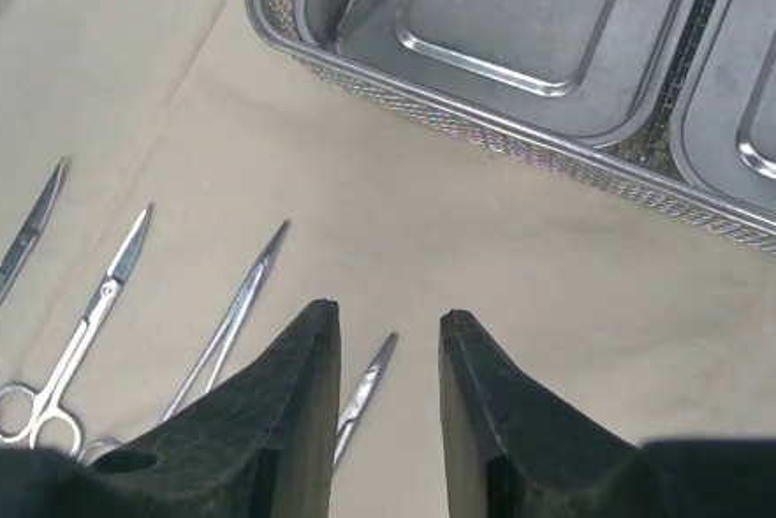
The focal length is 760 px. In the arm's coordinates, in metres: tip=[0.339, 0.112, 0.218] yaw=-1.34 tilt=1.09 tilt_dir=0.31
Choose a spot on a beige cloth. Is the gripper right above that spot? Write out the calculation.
Beige cloth: at (13, 16)
Spot straight below the gripper: (456, 365)
Gap right in the image ≈ -0.236 m
Gap up in the image ≈ 0.187 m
Image right, in the arm's axes = (cos(yaw), sin(yaw)) = (cos(-1.34), sin(-1.34)) = (0.229, -0.973)
Image up, in the arm's axes = (-sin(yaw), cos(yaw)) = (0.973, 0.229)
Move = gap right * image right + gap up * image up = -0.236 * (0.229, -0.973) + 0.187 * (0.973, 0.229) = (0.128, 0.272) m
Target = tip + move = (0.339, 0.112) + (0.128, 0.272) = (0.467, 0.384) m
Distance to move = sqrt(0.128^2 + 0.272^2) = 0.301 m
Lined up (within 0.02 m)? 0.301 >= 0.02, so no
